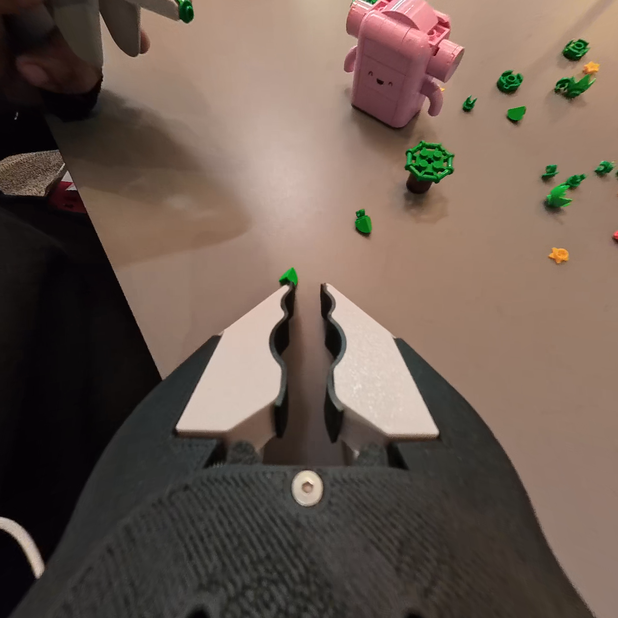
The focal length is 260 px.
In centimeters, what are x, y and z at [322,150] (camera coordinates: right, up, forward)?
(1.0, 11.4, 18.6)

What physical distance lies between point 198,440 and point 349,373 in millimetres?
44

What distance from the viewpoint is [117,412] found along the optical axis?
0.468 feet

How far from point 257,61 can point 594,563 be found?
373mm

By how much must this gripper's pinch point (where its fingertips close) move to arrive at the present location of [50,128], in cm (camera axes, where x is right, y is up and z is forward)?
(-20.1, 12.6, 4.9)

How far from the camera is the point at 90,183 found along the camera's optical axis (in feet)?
0.61

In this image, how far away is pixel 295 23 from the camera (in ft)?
0.73

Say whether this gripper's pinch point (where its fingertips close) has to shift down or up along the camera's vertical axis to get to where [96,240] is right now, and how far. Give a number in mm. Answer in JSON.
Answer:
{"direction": "up", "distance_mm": 38}

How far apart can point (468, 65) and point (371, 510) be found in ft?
0.97

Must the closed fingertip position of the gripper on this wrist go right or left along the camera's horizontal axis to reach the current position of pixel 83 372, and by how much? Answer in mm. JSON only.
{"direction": "left", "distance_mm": 125}

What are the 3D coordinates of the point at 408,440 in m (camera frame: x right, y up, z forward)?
(0.024, -0.032, 0.063)

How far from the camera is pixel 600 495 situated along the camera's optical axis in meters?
0.12

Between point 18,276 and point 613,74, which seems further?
point 613,74

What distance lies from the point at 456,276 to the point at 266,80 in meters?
0.21

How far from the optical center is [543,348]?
143 millimetres

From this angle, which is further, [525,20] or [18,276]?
[525,20]

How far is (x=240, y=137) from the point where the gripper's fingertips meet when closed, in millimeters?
130

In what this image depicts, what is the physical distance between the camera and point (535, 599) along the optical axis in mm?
38

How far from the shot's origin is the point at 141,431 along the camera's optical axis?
0.06m

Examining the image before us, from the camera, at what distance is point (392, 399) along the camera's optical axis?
0.07m

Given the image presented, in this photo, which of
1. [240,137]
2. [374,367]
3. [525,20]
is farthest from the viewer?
[525,20]

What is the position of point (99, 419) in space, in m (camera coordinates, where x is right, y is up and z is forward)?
(-0.113, -0.060, 0.140)

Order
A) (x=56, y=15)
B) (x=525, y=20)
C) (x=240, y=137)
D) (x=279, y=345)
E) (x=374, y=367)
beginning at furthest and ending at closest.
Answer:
(x=525, y=20) → (x=240, y=137) → (x=56, y=15) → (x=279, y=345) → (x=374, y=367)

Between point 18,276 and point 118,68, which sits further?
point 118,68

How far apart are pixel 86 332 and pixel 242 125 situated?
17.7 cm

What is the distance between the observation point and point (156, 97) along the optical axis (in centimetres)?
20.6

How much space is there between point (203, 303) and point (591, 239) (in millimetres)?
240
